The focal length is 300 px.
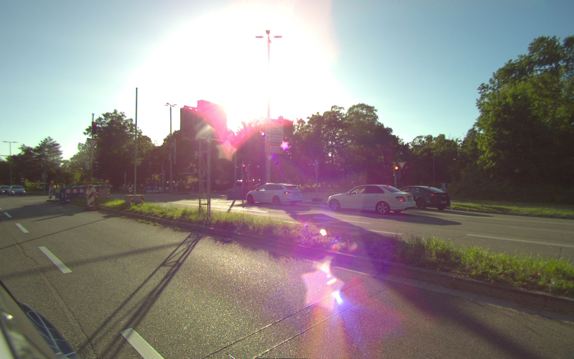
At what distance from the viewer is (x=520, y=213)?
15936mm

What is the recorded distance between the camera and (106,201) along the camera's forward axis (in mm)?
17460

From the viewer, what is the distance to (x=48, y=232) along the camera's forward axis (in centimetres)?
914

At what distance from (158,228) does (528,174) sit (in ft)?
84.3

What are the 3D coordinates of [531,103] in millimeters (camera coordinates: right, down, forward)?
(18790, -5514, 22532)

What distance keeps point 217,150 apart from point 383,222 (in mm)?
55730

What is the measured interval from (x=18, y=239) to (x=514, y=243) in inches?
499

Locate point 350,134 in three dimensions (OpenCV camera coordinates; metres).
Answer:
(15.07, -9.57, 66.44)

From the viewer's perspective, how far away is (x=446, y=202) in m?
17.5

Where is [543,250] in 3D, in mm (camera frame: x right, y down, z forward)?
(5631, 1501, 6423)

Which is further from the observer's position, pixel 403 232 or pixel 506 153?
pixel 506 153

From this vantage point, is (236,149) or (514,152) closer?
(514,152)

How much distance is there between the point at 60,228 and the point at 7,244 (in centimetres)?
271

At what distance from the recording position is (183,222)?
987cm

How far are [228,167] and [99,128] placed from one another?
2888cm

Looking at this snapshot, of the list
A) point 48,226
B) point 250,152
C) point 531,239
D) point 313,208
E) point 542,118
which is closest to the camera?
point 531,239

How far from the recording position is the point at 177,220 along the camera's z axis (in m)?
10.2

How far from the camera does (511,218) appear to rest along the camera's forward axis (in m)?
13.3

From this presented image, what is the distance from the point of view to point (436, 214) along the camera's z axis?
47.5ft

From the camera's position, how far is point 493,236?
8201 millimetres

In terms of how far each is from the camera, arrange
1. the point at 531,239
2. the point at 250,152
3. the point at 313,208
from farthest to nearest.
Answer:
the point at 250,152 > the point at 313,208 > the point at 531,239

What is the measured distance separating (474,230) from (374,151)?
6858cm

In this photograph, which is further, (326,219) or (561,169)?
(561,169)
